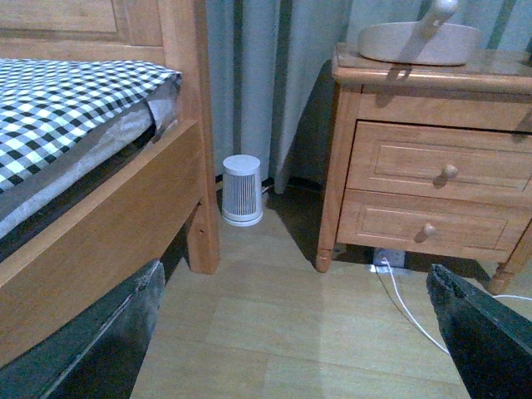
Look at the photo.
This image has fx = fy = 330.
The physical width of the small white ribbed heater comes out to 4.4 inches.
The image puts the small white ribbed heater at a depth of 37.1 inches.
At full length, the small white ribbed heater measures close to 8.3 inches.
